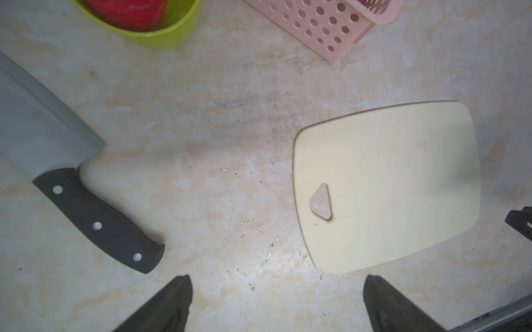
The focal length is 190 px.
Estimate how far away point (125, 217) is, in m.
0.189
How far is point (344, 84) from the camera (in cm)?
23.6
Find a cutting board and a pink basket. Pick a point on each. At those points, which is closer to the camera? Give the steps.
Cutting board: at (394, 159), depth ≈ 25.4 cm
Pink basket: at (327, 24), depth ≈ 18.0 cm
Comparison: 18.0 < 25.4
Closer: pink basket
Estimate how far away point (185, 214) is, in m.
0.209
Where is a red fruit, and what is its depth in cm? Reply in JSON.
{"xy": [137, 15], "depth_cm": 15.3}
